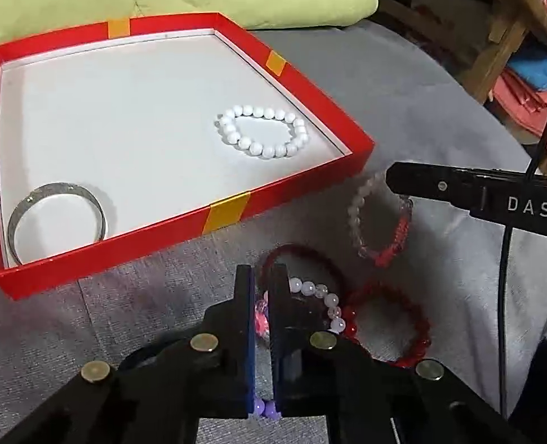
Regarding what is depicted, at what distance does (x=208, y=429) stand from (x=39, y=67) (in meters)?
0.340

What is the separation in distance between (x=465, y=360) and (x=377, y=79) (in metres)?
0.355

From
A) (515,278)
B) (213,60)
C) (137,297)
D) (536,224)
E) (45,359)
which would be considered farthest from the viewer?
(213,60)

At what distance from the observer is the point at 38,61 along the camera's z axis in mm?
263

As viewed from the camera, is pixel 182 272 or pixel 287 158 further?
pixel 287 158

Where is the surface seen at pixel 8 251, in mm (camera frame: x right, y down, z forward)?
(-151, 22, 156)

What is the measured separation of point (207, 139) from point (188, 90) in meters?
0.069

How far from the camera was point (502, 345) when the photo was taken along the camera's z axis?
0.657 ft

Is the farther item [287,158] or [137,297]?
[287,158]

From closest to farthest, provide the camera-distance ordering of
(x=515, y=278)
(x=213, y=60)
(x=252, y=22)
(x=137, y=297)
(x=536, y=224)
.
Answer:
(x=536, y=224) < (x=137, y=297) < (x=515, y=278) < (x=213, y=60) < (x=252, y=22)

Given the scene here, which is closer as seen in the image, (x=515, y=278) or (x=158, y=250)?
(x=158, y=250)

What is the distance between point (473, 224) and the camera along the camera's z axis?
0.273 metres

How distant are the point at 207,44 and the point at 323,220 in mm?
253

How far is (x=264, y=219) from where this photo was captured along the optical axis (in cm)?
22.1

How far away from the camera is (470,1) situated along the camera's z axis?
0.642m

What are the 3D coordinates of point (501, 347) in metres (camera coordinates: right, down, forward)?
(0.166, 0.096, 0.200)

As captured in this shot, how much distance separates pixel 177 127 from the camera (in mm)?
249

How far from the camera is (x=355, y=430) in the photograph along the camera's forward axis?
0.053 meters

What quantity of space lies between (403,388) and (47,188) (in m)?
0.214

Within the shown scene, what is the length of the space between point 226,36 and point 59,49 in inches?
7.60

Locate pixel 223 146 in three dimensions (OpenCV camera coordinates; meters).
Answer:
(-0.036, -0.055, 0.248)

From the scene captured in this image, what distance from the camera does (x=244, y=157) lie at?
9.72 inches

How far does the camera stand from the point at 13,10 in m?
0.235
